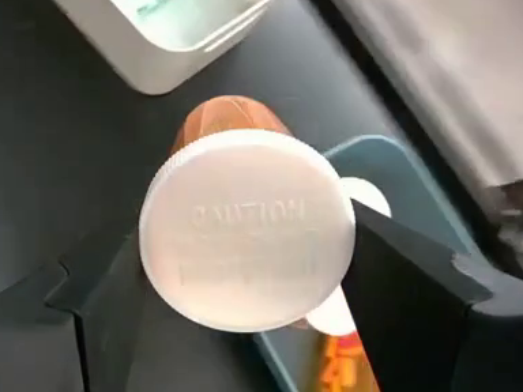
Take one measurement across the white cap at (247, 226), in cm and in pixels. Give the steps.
Physical size ≈ 4.4 cm
Endpoints: (247, 129), (247, 331)
Size in the image = 331 - 129 = 202 px
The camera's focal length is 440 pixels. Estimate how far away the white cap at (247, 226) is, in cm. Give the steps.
Depth = focal length · physical size / size in the image = 440 · 4.4 / 202 = 9.6 cm
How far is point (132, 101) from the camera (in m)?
0.34
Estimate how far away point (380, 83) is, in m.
0.42
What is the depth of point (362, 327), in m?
0.09
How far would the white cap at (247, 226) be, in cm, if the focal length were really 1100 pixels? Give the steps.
Depth = focal length · physical size / size in the image = 1100 · 4.4 / 202 = 24.0 cm
